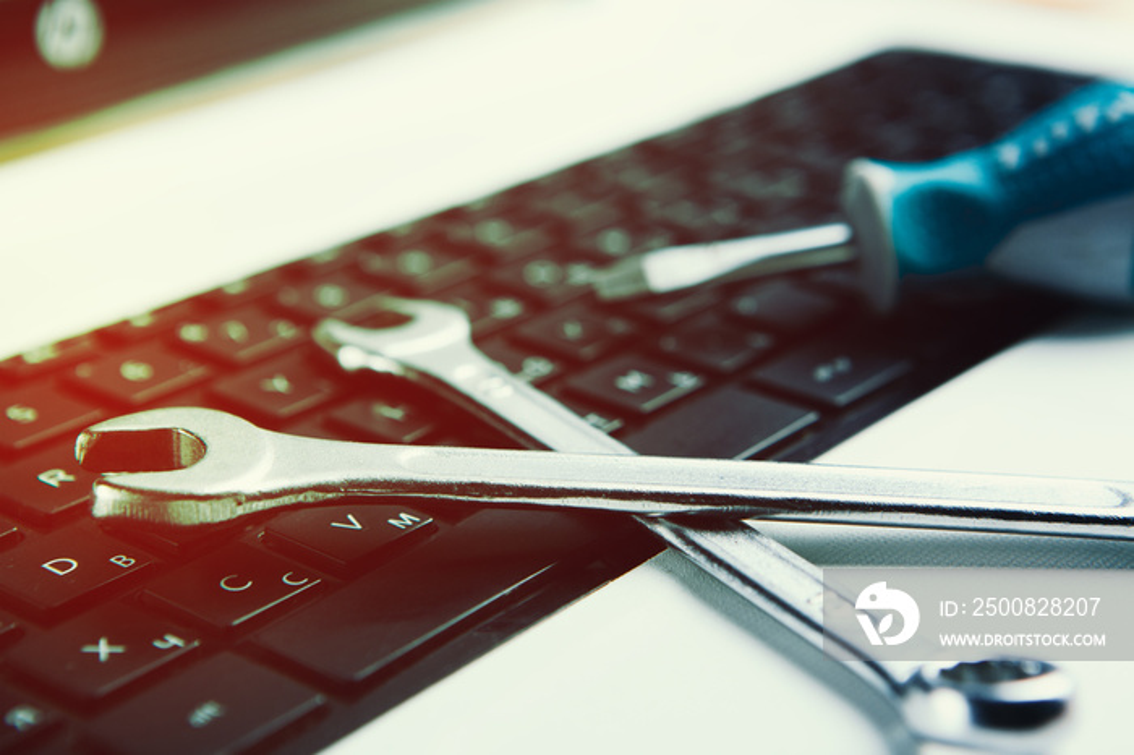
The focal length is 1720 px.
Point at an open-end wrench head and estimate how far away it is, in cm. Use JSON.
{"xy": [174, 465], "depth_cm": 22.5}
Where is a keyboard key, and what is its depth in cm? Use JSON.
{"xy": [423, 592], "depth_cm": 21.4}
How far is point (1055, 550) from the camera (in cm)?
22.4
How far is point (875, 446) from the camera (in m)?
0.252
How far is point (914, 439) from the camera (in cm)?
25.3
